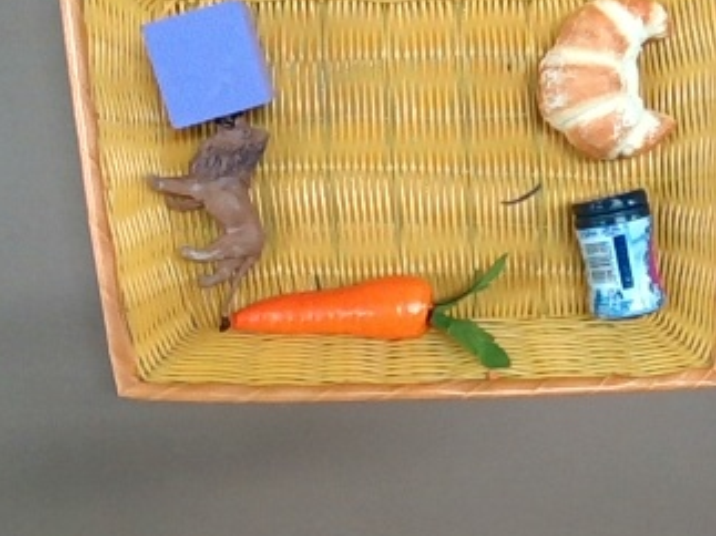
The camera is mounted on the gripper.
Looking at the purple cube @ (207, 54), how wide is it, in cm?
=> approx. 6 centimeters
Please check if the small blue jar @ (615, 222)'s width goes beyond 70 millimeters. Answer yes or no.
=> no
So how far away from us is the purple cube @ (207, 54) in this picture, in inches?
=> approx. 19 inches
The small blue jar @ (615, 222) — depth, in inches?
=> approx. 21 inches
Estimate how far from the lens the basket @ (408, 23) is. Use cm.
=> approx. 55 centimeters
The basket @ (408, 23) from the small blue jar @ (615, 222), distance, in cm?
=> approx. 18 centimeters
